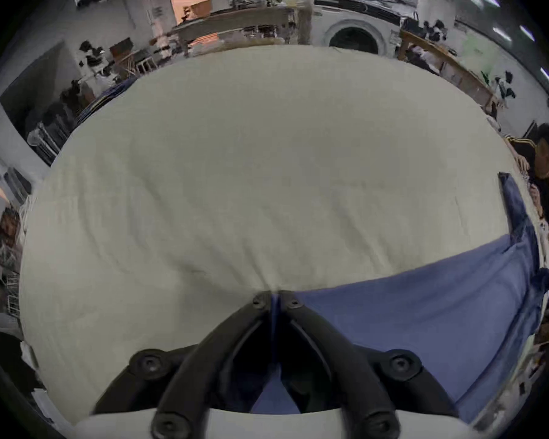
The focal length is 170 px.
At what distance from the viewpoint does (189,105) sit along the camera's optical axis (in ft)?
0.706

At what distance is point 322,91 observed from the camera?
21.6 cm

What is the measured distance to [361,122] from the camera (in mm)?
182

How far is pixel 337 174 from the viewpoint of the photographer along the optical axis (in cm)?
14.9

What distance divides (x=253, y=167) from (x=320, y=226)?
8.0cm

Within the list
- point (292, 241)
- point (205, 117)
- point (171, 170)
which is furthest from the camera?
point (205, 117)

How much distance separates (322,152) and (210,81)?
11.04 inches

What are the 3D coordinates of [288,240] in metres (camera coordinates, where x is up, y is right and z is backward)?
(-0.015, 0.010, -0.127)

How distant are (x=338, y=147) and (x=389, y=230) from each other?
9.6 centimetres

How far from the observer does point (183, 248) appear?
127mm

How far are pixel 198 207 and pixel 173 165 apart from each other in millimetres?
68

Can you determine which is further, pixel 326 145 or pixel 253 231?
pixel 326 145

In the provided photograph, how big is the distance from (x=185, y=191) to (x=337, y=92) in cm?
26.4

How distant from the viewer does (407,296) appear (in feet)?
0.473

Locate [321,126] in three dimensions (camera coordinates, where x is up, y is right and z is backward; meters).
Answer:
(0.107, 0.054, -0.178)

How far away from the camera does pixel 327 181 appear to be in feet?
0.479

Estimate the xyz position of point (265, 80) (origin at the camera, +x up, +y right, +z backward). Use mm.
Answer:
(238, -15, -237)

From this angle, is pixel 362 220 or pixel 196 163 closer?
pixel 362 220

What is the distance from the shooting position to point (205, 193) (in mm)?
144

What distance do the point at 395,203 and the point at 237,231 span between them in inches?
5.59

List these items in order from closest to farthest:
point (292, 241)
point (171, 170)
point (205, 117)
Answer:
point (292, 241), point (171, 170), point (205, 117)

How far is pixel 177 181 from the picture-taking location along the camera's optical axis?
5.97 inches

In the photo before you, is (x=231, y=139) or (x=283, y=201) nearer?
(x=283, y=201)
